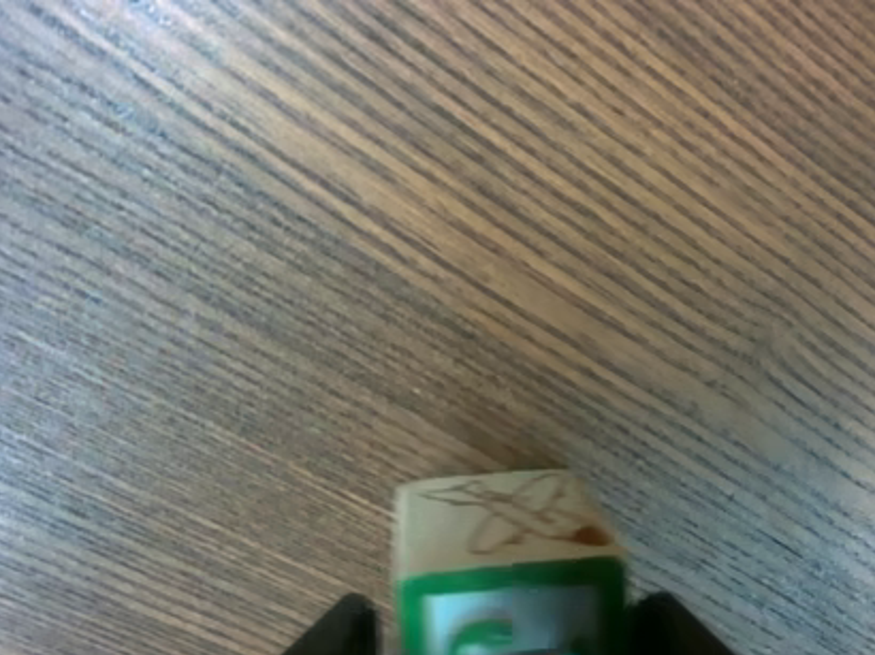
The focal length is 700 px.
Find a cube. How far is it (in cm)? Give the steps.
Pixel: (508, 557)
Opposite edges: (399, 626), (624, 604)
Span in pixels = √((624 − 399)² + (626 − 604)²) = 226 px
Real span ≈ 2.9 cm
Distance = focal length × real span ÷ span in pixels = 700 × 2.9 ÷ 226 = 9.0 cm
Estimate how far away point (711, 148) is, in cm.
10.8
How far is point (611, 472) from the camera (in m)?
0.118
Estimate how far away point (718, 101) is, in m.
0.106
